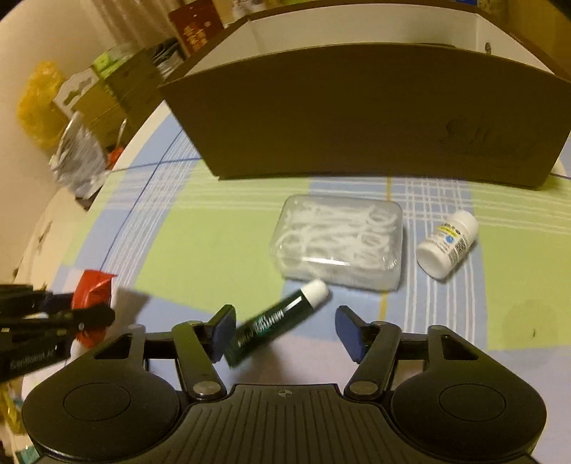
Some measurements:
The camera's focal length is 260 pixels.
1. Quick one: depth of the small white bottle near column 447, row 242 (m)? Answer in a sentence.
Looking through the camera, the small white bottle near column 447, row 242 is about 0.150 metres away.
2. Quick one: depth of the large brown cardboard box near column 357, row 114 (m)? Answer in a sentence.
Looking through the camera, the large brown cardboard box near column 357, row 114 is about 0.172 metres away.
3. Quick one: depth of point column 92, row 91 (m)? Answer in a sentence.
Looking through the camera, point column 92, row 91 is about 0.758 metres away.
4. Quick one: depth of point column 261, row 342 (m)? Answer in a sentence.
Looking through the camera, point column 261, row 342 is about 0.174 metres away.
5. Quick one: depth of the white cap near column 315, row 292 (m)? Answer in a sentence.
Looking through the camera, the white cap near column 315, row 292 is about 0.175 metres away.
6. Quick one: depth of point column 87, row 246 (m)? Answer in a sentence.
Looking through the camera, point column 87, row 246 is about 0.301 metres away.
